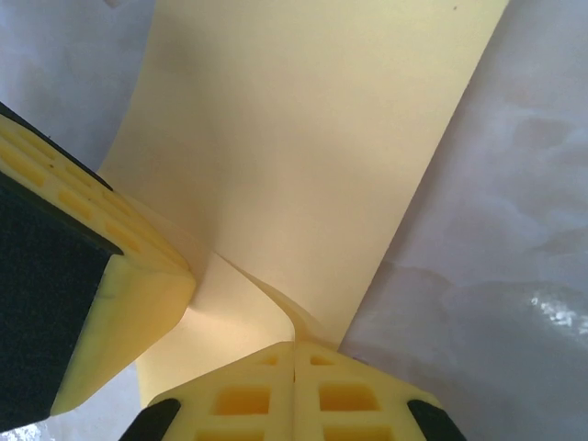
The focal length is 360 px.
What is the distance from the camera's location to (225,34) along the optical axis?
10.4cm

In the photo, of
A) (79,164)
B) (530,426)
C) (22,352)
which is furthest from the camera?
(79,164)

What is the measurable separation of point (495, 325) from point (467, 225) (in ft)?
0.08

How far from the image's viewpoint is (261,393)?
70 millimetres

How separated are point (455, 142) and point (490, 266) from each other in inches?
1.15

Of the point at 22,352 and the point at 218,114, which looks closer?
the point at 22,352

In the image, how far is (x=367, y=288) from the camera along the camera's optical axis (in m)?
0.09

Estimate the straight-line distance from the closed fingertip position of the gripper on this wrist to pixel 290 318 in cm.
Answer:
1.1

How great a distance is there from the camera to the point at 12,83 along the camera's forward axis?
139 mm

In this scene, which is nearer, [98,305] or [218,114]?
[98,305]

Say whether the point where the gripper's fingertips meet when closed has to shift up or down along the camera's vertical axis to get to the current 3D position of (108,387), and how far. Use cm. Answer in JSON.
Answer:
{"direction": "down", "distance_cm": 1.9}

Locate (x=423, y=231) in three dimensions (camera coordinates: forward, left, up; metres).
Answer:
(0.085, -0.030, -0.002)

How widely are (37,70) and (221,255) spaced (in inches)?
4.13

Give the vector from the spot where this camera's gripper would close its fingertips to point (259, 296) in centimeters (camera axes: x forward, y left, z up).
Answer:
(0.6, 1.0, 1.6)

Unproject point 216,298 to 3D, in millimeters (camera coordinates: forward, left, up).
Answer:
(105, 23, -21)

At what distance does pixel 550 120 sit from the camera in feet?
0.25

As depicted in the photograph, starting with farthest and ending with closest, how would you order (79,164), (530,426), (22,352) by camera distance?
(79,164) → (530,426) → (22,352)

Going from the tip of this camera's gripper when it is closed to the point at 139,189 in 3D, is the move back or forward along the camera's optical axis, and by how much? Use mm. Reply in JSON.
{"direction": "forward", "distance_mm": 23}

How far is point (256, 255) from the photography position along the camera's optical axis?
10.1 cm

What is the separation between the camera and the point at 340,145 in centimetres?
9.2

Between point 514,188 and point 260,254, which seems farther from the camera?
point 260,254

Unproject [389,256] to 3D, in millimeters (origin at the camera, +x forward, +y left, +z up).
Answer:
(88, -23, -8)

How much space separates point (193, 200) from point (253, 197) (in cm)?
2.0

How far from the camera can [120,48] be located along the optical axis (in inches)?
4.68

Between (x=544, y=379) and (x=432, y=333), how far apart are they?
0.02 m

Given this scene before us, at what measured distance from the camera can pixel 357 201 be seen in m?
0.09
